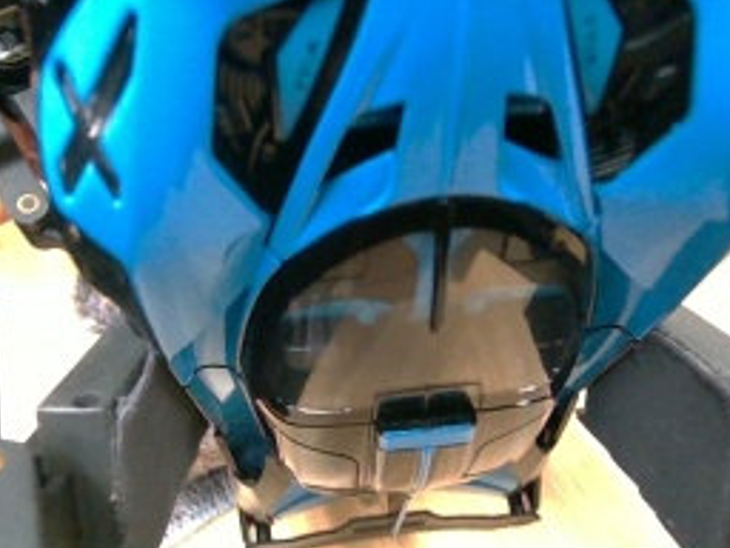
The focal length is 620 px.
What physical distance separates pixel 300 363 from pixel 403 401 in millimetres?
14

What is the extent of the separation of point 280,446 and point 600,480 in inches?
5.72

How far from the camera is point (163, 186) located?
0.159 feet

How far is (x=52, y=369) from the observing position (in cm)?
23.7

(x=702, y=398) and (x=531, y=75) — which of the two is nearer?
(x=531, y=75)

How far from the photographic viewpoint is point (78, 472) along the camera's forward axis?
2.63 inches

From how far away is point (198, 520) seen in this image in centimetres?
18.9

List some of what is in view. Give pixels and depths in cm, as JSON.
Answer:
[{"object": "glossy blue shell", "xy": [454, 155], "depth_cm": 5.0}]

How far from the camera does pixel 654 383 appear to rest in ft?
0.28

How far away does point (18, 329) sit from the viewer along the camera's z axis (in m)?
0.25

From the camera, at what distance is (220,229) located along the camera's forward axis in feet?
0.17

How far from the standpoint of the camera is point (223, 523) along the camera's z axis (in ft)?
0.62

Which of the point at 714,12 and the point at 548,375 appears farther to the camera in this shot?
the point at 548,375

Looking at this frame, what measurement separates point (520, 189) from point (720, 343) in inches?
1.75

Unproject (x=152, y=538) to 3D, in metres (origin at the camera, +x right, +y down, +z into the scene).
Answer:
(-0.027, 0.033, 0.077)

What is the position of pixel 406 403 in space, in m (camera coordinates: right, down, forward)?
(0.005, 0.015, 0.072)

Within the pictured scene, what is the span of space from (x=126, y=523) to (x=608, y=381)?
7.0 cm

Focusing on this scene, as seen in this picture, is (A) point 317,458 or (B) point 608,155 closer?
(B) point 608,155
